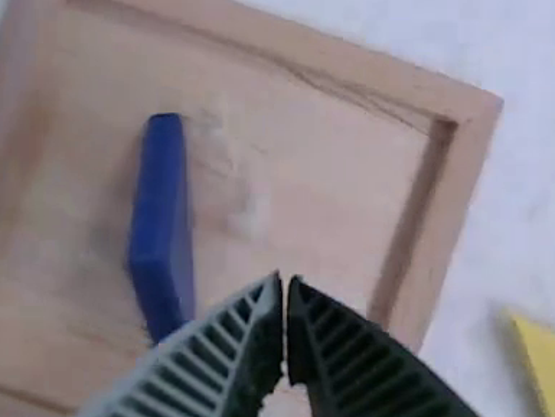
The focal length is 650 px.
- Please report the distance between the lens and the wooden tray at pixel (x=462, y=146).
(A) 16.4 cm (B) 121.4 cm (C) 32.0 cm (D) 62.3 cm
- (A) 16.4 cm
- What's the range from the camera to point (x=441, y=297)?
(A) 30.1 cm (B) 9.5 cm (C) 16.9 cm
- (C) 16.9 cm
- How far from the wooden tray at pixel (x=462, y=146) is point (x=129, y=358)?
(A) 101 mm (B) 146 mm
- (A) 101 mm
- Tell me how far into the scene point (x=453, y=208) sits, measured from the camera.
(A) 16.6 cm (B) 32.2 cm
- (A) 16.6 cm
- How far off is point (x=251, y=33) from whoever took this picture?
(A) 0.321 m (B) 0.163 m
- (B) 0.163 m
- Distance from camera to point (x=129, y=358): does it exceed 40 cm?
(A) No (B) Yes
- (A) No
